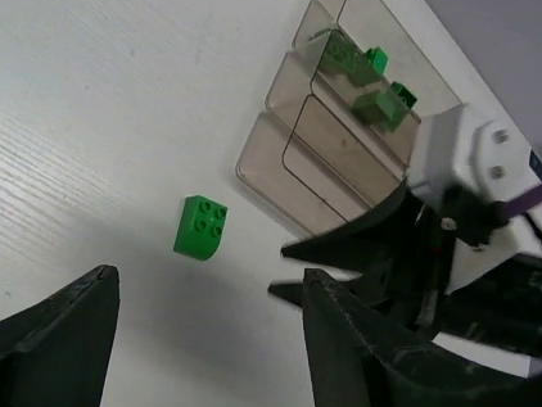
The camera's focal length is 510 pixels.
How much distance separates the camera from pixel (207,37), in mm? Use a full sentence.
Looking through the camera, pixel (207,37) is about 456 millimetres away.

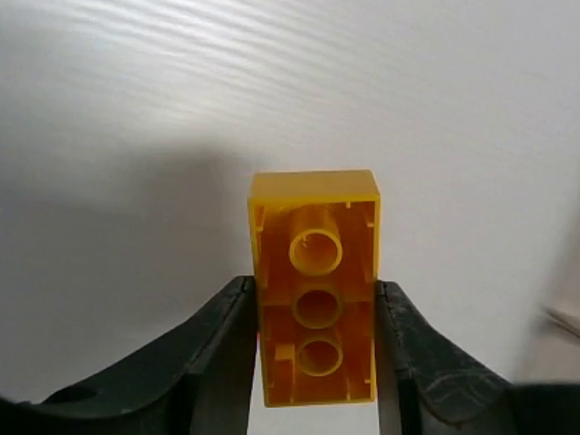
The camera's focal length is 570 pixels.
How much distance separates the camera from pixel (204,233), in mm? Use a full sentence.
Looking through the camera, pixel (204,233) is about 198 millimetres away.

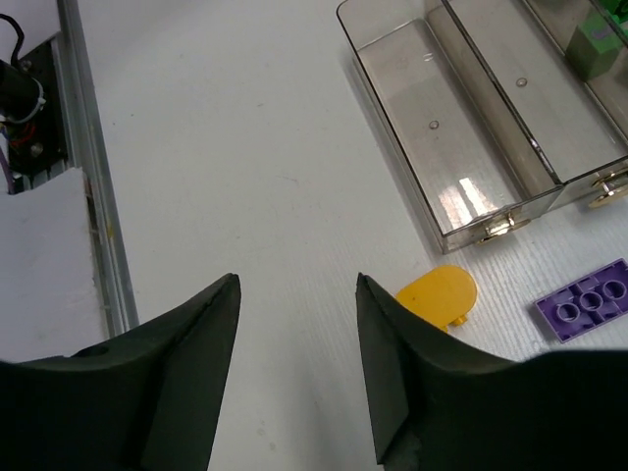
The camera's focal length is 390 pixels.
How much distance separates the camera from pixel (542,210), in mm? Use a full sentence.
Looking through the camera, pixel (542,210) is about 278 millimetres away.

